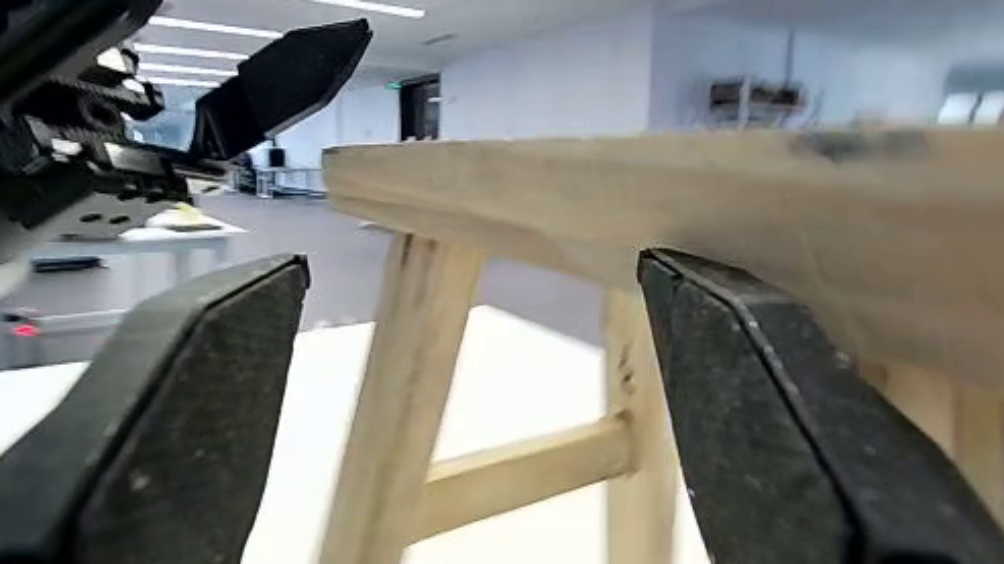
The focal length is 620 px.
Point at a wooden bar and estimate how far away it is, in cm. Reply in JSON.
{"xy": [483, 485], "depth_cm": 22.4}
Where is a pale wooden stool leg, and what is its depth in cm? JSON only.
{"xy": [428, 288], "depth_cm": 17.5}
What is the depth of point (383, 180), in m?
0.173
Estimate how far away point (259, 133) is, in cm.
22.5
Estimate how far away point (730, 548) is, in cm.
6.8
